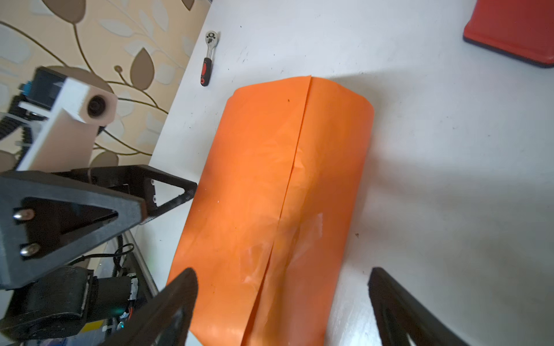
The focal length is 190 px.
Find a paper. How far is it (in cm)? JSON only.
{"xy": [284, 195], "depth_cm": 13.1}
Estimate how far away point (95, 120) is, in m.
0.18
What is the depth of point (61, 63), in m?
0.47
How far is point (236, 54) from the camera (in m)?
0.41
